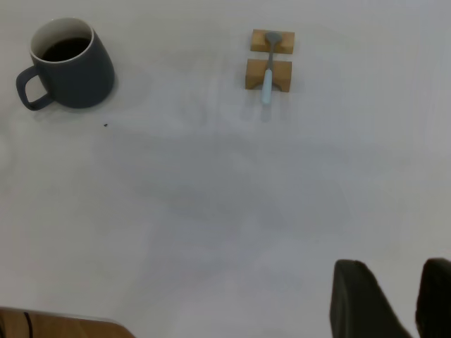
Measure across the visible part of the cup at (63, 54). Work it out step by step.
Physical size ≈ 10.9 cm
Edges: (62, 18), (66, 106)
Size in the image = √((66 - 62)² + (106 - 18)²) = 88 px
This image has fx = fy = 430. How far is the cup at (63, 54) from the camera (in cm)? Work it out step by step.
Depth = focal length × physical size / size in the image = 430 × 10.9 / 88 = 53.3 cm
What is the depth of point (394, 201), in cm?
50.3
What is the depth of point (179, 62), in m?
0.606
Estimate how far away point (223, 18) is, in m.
0.646
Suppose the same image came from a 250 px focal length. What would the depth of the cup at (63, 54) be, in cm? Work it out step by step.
Depth = focal length × physical size / size in the image = 250 × 10.9 / 88 = 31.0 cm
